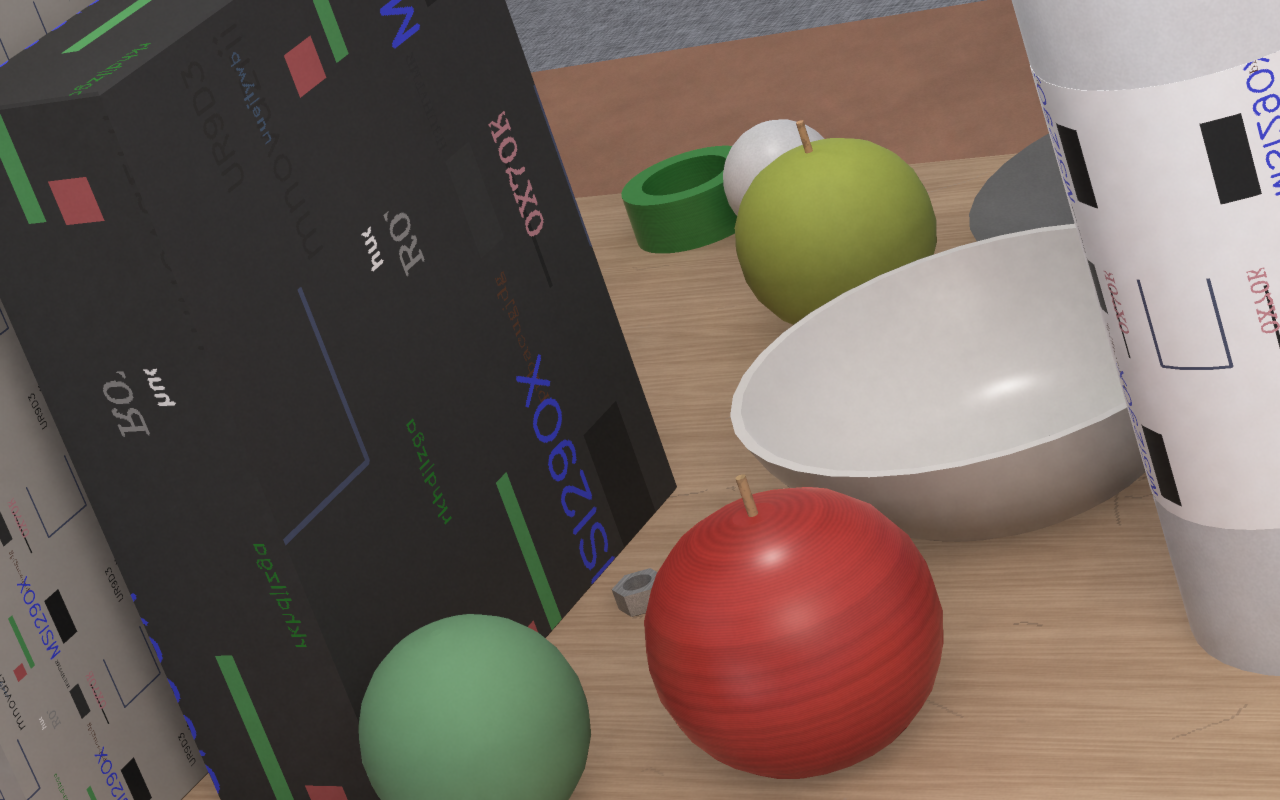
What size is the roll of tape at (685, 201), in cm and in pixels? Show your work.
Actual size ≈ 3.6 cm
Endpoints: (629, 217), (724, 191)
Size in the image = √((724 − 629)² + (217 − 191)²) = 98 px
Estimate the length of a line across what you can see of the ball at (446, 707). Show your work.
Actual size ≈ 5.4 cm
Endpoints: (361, 707), (587, 707)
Size in the image = 587 − 361 = 226 px
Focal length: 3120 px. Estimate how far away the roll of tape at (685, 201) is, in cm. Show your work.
Depth = focal length × actual size ÷ size in the image = 3120 × 3.6 ÷ 98 = 114.6 cm
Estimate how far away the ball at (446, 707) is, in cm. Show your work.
Depth = focal length × actual size ÷ size in the image = 3120 × 5.4 ÷ 226 = 74.5 cm
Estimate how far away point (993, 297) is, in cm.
89.9
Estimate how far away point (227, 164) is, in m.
0.76
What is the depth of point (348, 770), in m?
0.80
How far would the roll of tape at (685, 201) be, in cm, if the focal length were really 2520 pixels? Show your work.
Depth = focal length × actual size ÷ size in the image = 2520 × 3.6 ÷ 98 = 92.6 cm
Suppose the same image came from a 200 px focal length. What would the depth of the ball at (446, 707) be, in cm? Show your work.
Depth = focal length × actual size ÷ size in the image = 200 × 5.4 ÷ 226 = 4.8 cm
